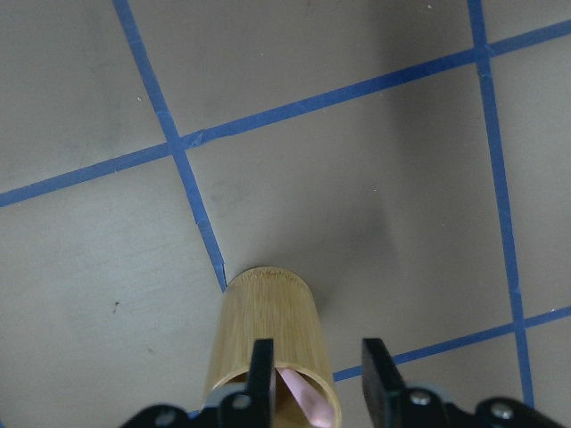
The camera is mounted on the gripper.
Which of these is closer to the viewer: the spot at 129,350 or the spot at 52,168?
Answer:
The spot at 52,168.
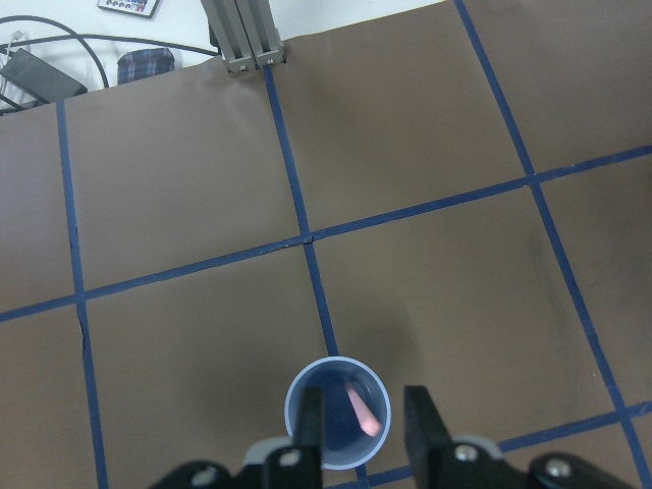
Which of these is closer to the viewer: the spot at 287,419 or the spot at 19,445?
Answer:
The spot at 287,419.
